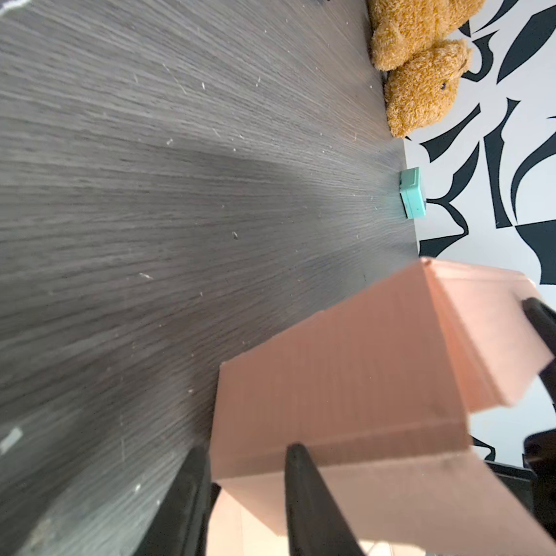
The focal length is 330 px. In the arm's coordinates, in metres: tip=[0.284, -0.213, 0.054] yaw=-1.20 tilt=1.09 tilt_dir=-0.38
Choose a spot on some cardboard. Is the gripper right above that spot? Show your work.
Cardboard: at (368, 384)
Spot straight below the gripper: (147, 446)
Gap right in the picture ≈ 0.018 m
Gap up in the picture ≈ 0.021 m
Picture right, in the arm's axes = (cos(yaw), sin(yaw)) = (cos(-1.20), sin(-1.20)) = (0.362, -0.932)
Picture up, in the arm's axes = (-sin(yaw), cos(yaw)) = (0.932, 0.362)
Move = gap right × picture right + gap up × picture up = 0.018 × (0.362, -0.932) + 0.021 × (0.932, 0.362) = (0.026, -0.009) m
Goal = tip + move = (0.284, -0.213) + (0.026, -0.009) = (0.310, -0.222) m
Distance to move = √(0.026² + (-0.009)²) = 0.028 m
Lined up (within 0.02 m)? 0.028 ≥ 0.02, so no
